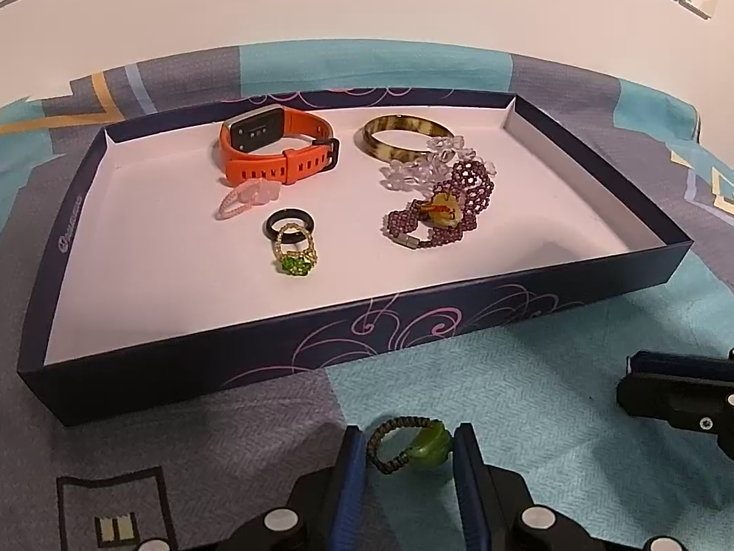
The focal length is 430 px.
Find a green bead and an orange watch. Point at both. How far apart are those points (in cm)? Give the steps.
Green bead: pixel (428, 450), depth ≈ 12.2 cm
Orange watch: pixel (247, 133), depth ≈ 21.8 cm
Gap across the image ≈ 17.9 cm
Depth gap = 21.8 - 12.2 = 9.6 cm
Total distance = √(gap across the image² + depth gap²) = √(17.9² + 9.6²) = 20.3 cm
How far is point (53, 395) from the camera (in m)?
0.098
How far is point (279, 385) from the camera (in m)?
0.138
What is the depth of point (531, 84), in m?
0.371
